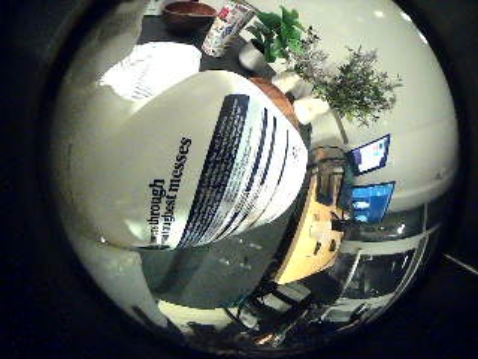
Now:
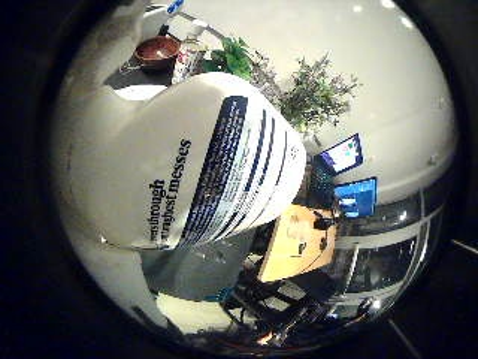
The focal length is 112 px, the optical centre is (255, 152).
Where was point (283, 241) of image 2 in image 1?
[304, 241]
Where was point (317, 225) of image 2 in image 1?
[334, 226]
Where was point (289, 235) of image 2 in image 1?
[310, 235]
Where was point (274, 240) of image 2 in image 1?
[296, 239]
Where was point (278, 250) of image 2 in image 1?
[298, 250]
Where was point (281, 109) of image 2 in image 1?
[329, 95]
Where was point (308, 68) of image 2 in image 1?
[358, 57]
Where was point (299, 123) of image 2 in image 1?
[349, 111]
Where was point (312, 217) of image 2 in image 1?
[330, 217]
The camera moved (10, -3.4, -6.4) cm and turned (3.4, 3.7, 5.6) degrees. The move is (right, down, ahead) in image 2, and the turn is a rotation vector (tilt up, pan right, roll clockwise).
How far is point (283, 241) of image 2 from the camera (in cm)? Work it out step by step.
Match in image 1: (304, 241)
Lens distortion: too large to triangulate
Estimated depth ≈ 44.0 cm
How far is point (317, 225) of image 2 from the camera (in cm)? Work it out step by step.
Match in image 1: (334, 226)
Lens distortion: too large to triangulate
Estimated depth ≈ 65.4 cm
